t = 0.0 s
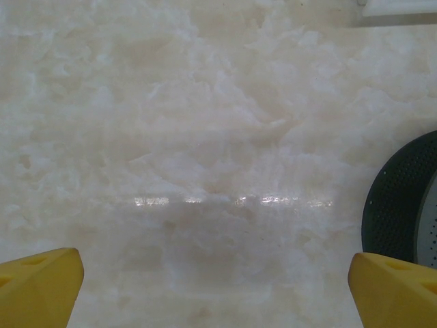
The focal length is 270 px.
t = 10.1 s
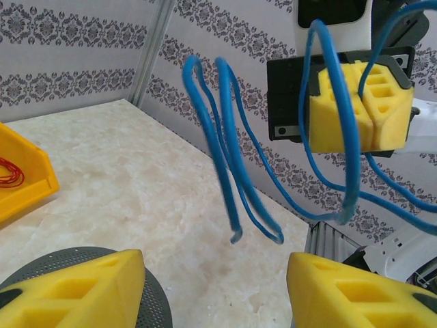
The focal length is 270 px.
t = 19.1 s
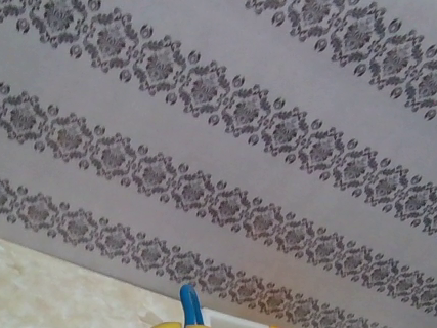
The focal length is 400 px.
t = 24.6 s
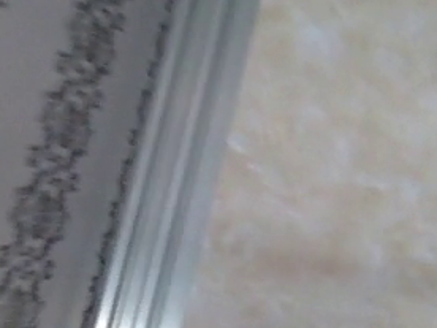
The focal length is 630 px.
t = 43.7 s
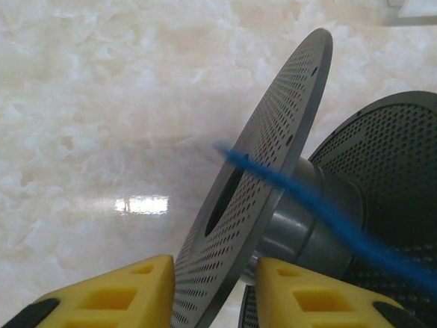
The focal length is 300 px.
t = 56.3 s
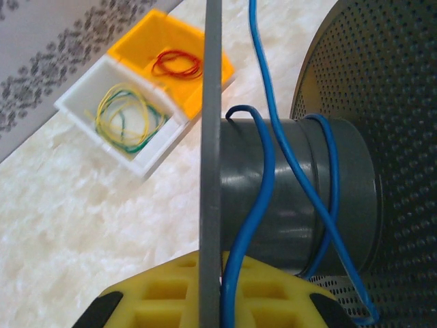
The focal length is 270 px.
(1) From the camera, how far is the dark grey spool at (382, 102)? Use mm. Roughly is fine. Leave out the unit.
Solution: 106
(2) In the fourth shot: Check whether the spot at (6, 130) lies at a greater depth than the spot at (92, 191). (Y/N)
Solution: N
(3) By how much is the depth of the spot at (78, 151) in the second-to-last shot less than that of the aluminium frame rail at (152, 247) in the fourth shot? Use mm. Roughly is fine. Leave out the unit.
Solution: 195
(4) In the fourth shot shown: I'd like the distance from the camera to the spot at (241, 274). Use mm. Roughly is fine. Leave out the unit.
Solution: 413
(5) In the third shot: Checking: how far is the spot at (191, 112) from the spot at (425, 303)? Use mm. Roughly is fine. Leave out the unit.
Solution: 565
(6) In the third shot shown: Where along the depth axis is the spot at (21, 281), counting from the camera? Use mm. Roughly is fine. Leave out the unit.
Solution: 528
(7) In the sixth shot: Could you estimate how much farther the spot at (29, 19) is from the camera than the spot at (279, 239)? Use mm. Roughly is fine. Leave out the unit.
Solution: 289
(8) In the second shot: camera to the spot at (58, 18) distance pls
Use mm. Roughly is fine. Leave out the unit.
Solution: 544
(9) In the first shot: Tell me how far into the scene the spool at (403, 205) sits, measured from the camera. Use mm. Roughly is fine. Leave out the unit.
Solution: 223
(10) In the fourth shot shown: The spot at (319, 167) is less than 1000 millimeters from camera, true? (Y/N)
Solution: Y
